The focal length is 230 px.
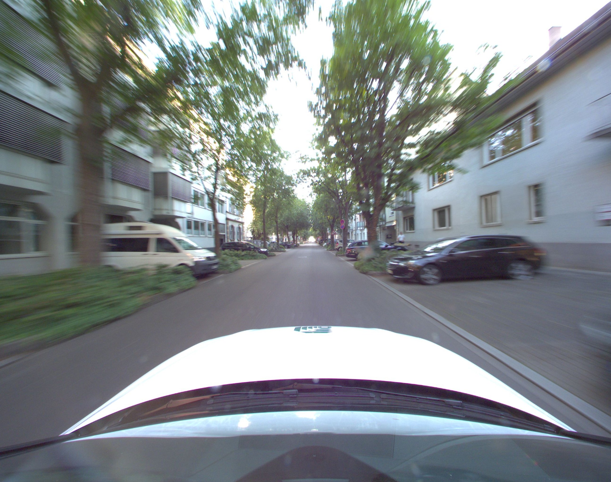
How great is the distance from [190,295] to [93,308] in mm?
2480

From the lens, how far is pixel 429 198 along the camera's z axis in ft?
57.0

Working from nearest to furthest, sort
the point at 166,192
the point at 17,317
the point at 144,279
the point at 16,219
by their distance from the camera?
the point at 17,317 < the point at 144,279 < the point at 16,219 < the point at 166,192

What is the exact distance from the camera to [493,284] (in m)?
6.37

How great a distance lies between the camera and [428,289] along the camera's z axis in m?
6.48

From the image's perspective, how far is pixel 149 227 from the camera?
9486mm

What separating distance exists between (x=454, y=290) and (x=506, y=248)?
2.80 meters

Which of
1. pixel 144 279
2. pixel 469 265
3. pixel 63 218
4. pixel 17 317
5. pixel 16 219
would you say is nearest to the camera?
pixel 17 317

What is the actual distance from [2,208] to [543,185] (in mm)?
21810

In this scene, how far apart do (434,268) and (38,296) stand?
9697 mm

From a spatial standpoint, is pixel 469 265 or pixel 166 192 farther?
pixel 166 192

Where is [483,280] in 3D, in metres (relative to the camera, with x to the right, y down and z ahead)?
(5.60, 1.30, 7.38)

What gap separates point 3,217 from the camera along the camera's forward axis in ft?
27.3

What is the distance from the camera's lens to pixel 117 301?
4900mm

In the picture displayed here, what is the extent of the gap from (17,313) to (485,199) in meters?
16.6

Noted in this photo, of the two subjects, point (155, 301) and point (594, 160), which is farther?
point (594, 160)

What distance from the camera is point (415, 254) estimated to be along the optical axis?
7597 mm

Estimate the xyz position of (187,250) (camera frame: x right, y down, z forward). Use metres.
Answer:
(-5.02, 0.44, 9.36)

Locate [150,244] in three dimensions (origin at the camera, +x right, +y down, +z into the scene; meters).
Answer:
(-6.44, 0.18, 9.25)

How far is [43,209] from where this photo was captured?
942 centimetres

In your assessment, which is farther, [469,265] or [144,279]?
[469,265]

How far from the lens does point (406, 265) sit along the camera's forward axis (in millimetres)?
7175

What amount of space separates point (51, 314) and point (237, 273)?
24.5ft
